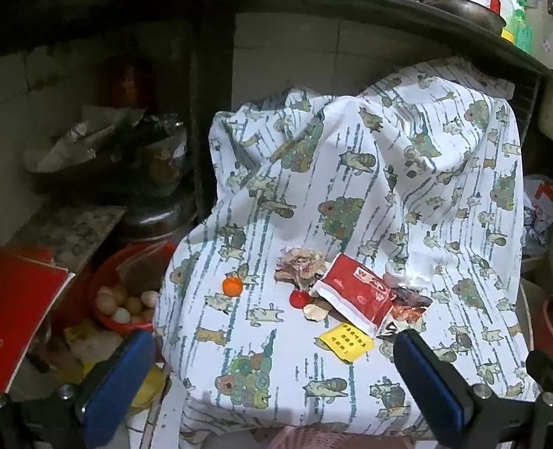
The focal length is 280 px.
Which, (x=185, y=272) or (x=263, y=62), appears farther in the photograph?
(x=263, y=62)

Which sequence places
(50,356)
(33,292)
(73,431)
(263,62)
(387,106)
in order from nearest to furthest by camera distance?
1. (73,431)
2. (33,292)
3. (50,356)
4. (387,106)
5. (263,62)

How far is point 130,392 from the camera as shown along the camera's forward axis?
0.079 metres

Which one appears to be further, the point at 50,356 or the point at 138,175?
the point at 138,175

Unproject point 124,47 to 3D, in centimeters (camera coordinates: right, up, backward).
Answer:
(-42.6, 51.6, -60.1)

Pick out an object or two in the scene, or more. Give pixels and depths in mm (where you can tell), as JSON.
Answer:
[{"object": "crumpled brownish wrapper", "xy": [300, 263], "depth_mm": 393}, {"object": "red cap", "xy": [299, 300], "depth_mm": 392}, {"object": "orange cap", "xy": [232, 287], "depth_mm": 405}, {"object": "red board", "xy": [1, 306]}, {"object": "yellow sachet", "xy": [344, 342], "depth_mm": 336}, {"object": "cloth-covered table", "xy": [277, 366], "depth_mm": 309}]

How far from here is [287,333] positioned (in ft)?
1.151

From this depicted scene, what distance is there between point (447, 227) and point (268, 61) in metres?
0.641

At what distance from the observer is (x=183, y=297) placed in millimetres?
373

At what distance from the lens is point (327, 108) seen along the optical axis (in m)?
0.338

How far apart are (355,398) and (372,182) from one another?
11.31 inches

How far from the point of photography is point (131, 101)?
668 mm

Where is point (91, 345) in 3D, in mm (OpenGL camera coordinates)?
(-351, -220, -415)

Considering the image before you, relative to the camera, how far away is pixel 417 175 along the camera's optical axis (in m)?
0.385

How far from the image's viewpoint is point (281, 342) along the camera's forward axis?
0.339 meters

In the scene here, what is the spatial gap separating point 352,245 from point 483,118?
35.4cm

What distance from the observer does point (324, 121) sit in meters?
0.332

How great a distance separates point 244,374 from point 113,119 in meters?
0.620
